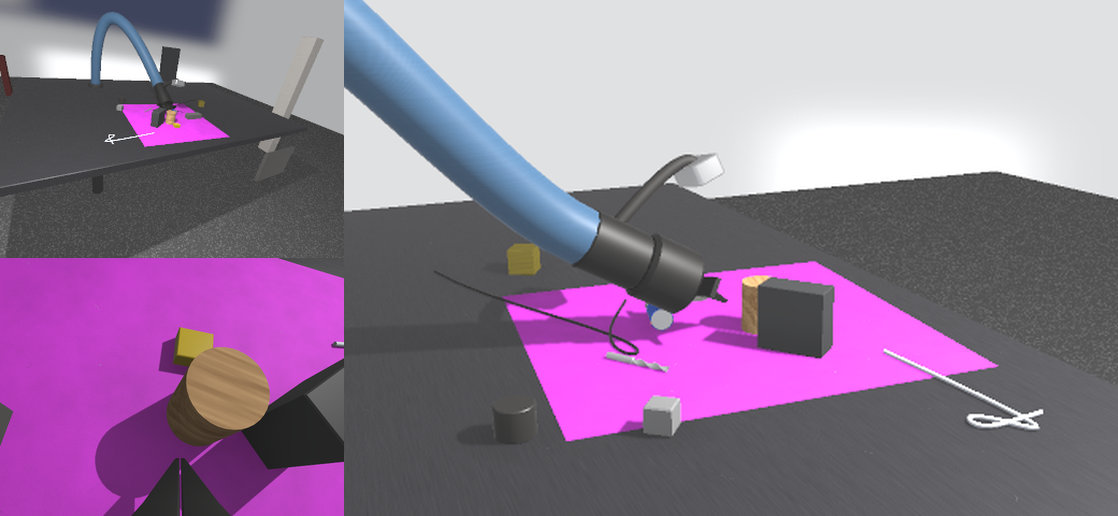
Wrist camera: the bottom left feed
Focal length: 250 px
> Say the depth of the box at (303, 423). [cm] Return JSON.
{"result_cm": 11.9}
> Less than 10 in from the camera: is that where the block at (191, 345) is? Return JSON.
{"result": true}
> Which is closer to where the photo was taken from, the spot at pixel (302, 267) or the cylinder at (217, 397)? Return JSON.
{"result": "cylinder at (217, 397)"}
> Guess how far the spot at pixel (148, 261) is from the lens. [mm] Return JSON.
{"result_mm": 212}
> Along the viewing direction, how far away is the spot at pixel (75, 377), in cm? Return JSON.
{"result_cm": 16.3}
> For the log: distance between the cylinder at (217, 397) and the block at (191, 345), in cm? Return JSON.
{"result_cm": 6.5}
